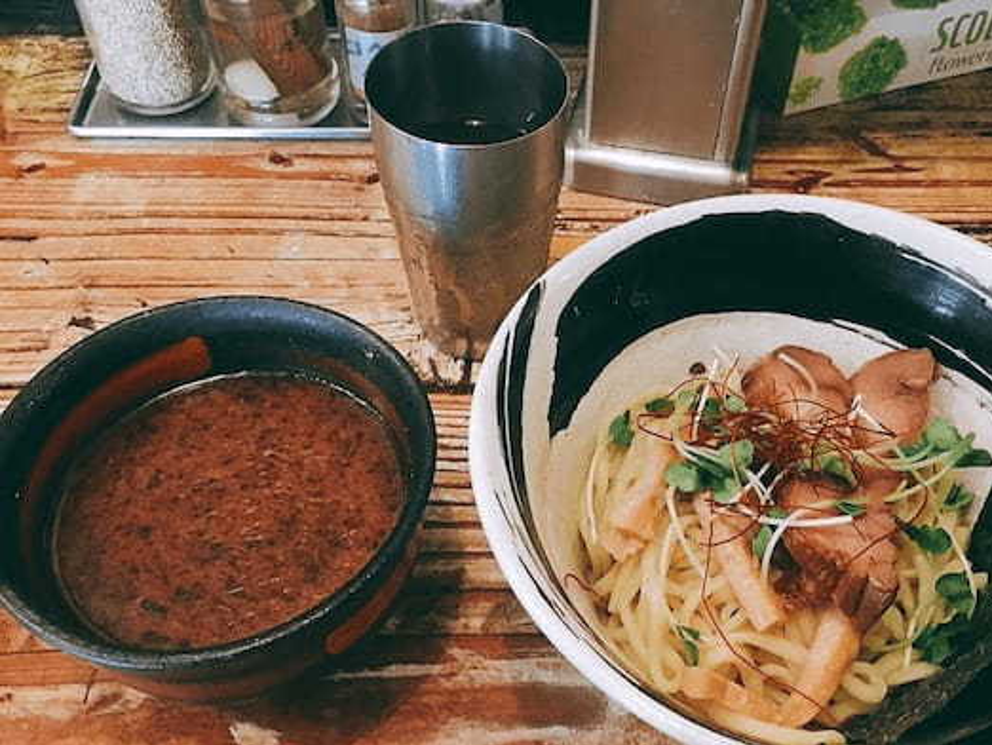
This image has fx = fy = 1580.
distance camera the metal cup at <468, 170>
57.7 centimetres
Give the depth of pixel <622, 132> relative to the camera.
71.4 centimetres
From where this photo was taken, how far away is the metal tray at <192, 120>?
74.5 centimetres
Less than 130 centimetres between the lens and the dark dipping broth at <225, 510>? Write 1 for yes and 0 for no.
1
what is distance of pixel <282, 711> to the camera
53.2 centimetres
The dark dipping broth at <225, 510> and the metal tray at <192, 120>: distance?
28.0 centimetres
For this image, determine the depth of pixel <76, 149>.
72.9 centimetres
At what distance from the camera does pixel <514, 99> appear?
63.5 centimetres
